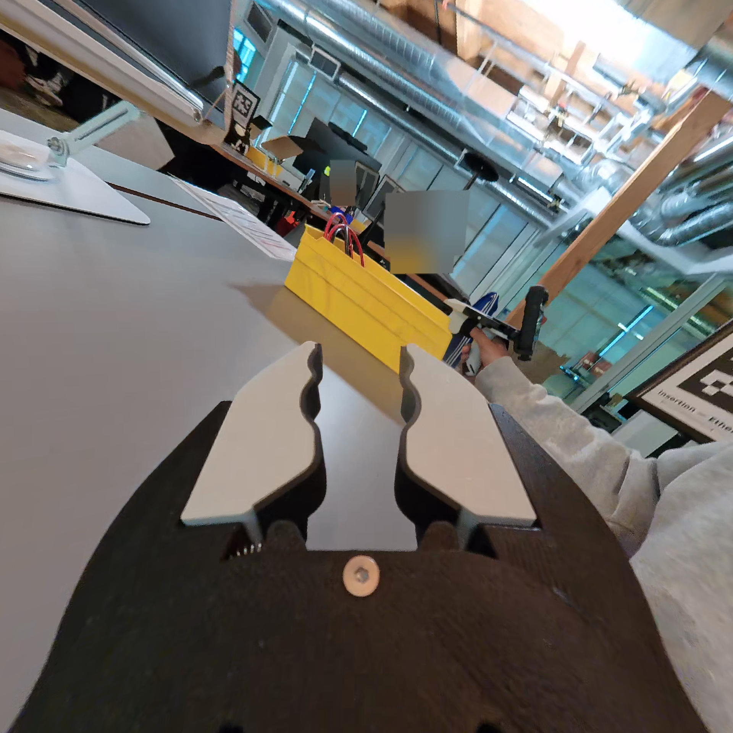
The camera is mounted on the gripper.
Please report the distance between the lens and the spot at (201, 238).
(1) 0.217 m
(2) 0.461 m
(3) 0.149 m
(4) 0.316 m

(2)

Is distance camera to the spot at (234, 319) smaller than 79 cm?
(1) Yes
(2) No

(1)

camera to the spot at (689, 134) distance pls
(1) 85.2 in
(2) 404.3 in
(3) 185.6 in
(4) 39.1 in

(1)

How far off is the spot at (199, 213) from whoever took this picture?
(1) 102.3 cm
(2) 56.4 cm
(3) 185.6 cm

(2)

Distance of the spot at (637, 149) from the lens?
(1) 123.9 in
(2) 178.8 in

(1)

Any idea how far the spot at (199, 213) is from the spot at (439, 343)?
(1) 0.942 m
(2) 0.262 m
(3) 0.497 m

(3)

